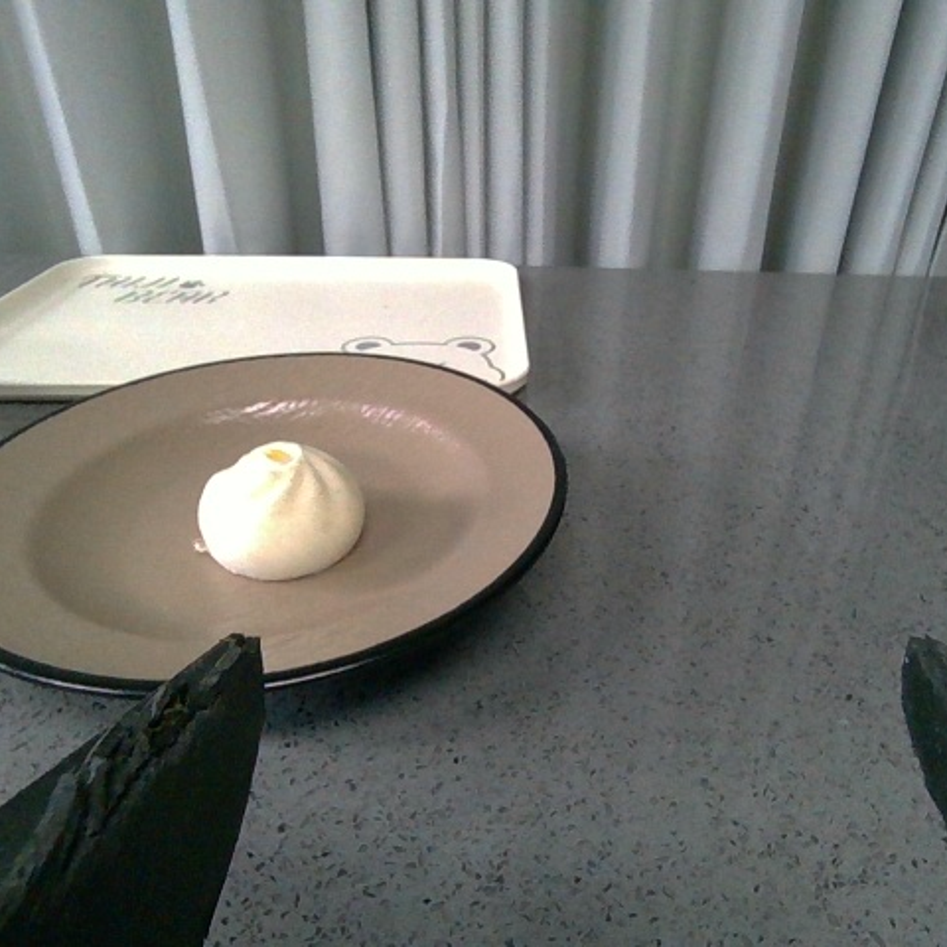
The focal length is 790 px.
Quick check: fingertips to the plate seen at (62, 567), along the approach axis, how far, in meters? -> 0.142 meters.
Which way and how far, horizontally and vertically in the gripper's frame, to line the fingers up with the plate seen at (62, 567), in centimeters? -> 16.0 centimeters left, 9.0 centimeters down.
